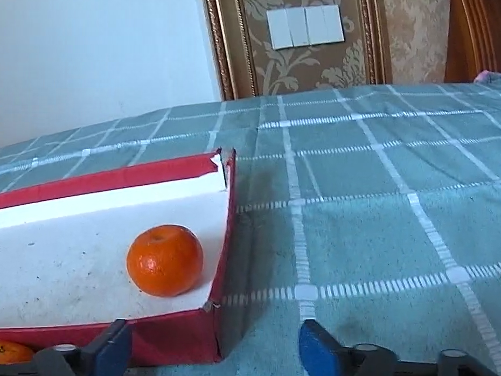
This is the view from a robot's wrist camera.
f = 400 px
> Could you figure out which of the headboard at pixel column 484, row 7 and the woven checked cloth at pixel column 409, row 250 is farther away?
The headboard sits farther back.
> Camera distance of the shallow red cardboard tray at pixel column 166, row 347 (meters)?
Roughly 0.180m.
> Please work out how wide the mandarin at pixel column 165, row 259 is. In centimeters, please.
Something like 4.5cm.
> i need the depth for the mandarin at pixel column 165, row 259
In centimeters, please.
Roughly 21.8cm from the viewpoint.
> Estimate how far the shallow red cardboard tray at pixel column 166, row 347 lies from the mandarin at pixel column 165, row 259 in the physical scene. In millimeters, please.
About 54mm.
